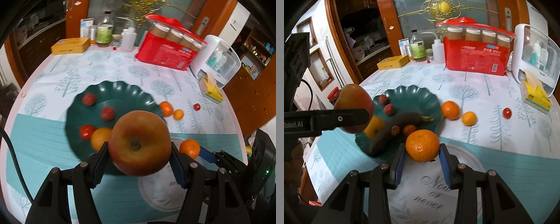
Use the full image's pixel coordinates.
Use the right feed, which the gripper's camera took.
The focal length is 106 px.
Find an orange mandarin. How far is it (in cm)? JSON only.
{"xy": [422, 145], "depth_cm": 10.5}
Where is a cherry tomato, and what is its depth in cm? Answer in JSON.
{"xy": [507, 113], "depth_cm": 20.7}
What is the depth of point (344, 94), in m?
0.100
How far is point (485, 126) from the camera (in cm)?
21.7
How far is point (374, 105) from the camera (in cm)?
31.7
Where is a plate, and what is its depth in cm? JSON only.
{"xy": [422, 96], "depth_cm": 29.9}
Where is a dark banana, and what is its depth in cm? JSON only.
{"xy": [383, 134], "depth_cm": 20.7}
